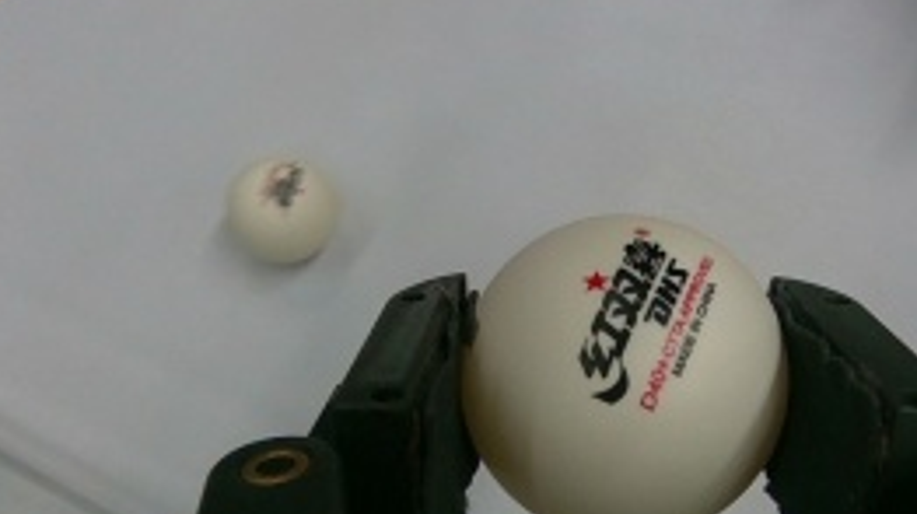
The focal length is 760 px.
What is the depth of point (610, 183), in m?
0.32
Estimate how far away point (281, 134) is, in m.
0.32
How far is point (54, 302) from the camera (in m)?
0.29
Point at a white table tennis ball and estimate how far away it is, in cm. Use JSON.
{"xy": [281, 197], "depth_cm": 26.8}
